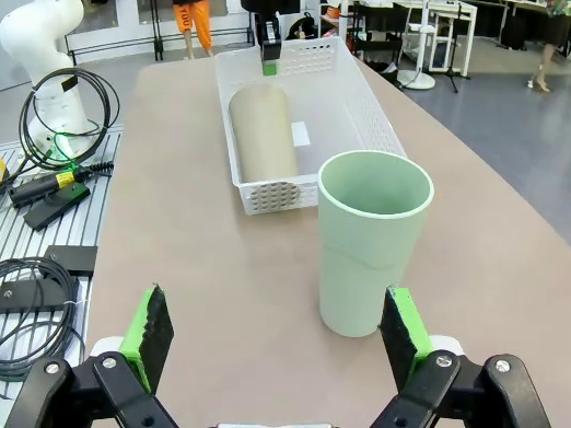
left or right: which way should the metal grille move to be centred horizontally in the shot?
right
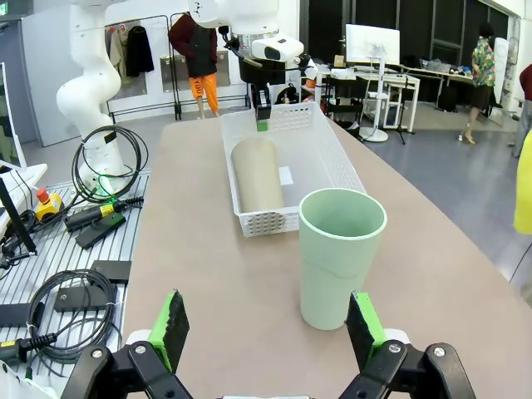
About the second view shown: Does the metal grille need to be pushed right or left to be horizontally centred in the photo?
right
